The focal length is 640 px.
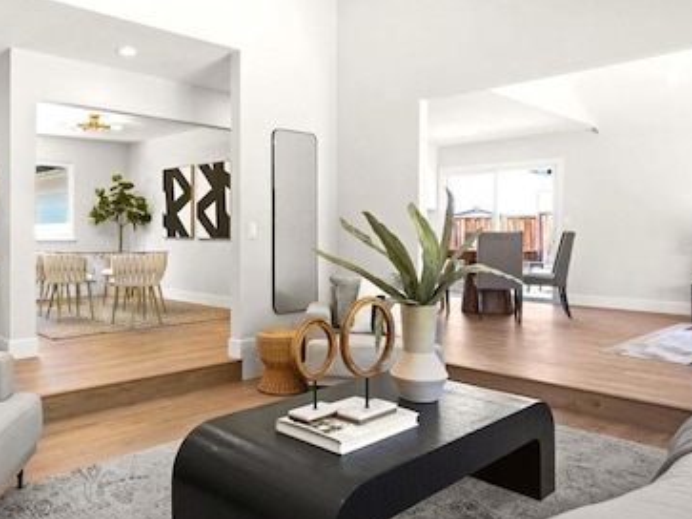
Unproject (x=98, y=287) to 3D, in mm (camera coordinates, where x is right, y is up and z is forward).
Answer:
(-3488, -392, 8667)

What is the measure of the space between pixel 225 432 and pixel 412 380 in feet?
2.65

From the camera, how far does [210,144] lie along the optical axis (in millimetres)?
7921

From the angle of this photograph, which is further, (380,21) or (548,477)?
(380,21)

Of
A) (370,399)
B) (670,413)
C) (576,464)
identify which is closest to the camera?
(370,399)

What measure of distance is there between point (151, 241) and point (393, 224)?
483cm

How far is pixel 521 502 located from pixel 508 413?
464 millimetres

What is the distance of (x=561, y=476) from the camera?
3148mm

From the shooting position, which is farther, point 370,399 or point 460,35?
point 460,35

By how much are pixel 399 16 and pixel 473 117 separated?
2.79 metres

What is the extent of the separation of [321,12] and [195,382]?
128 inches

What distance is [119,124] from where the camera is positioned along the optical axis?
763cm

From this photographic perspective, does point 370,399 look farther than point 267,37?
No

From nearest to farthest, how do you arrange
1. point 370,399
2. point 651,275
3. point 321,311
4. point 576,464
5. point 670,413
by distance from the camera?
1. point 370,399
2. point 576,464
3. point 670,413
4. point 321,311
5. point 651,275

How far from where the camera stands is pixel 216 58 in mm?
4932

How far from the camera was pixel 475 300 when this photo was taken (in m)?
7.73

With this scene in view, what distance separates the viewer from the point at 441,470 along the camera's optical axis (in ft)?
7.21

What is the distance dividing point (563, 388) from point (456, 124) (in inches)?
188

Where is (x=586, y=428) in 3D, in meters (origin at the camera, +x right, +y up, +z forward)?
(1.34, -0.95, 3.92)

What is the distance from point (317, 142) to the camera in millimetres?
5453

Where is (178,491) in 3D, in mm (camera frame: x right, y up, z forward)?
(-590, -805, 2226)

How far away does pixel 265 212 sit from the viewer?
16.5ft

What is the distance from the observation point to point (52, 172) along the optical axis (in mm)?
8664
